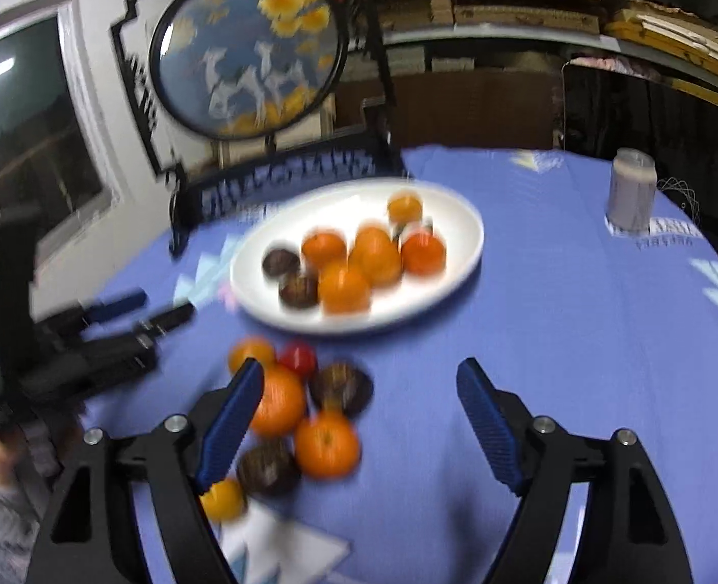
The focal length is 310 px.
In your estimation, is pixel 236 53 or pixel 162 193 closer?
pixel 236 53

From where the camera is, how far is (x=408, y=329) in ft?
0.802

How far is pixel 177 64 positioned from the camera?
316mm

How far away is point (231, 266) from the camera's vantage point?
0.296 meters

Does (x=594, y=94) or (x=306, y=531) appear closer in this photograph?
(x=306, y=531)

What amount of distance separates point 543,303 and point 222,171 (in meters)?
0.471

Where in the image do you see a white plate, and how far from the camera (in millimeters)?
(455, 209), 319 millimeters

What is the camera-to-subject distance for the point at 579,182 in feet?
1.229

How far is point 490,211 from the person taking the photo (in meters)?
0.359

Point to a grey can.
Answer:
(632, 189)

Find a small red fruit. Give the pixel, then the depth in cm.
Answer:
(299,357), 21.1 cm

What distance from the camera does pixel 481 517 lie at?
0.417ft

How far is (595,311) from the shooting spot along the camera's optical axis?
8.24 inches

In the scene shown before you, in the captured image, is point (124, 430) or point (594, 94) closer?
point (124, 430)

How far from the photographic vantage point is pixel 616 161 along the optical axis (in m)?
0.253

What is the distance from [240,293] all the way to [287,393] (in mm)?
117

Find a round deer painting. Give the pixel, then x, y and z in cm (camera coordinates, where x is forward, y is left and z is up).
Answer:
[247,61], at (33.9, 16.3, 33.0)

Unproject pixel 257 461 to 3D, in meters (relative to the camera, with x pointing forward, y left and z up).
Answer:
(0.156, 0.058, -0.098)

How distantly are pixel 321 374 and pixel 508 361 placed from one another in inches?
5.11

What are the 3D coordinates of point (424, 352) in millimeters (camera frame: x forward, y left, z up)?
(224, -48, -45)

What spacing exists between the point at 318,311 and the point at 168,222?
1.346 meters
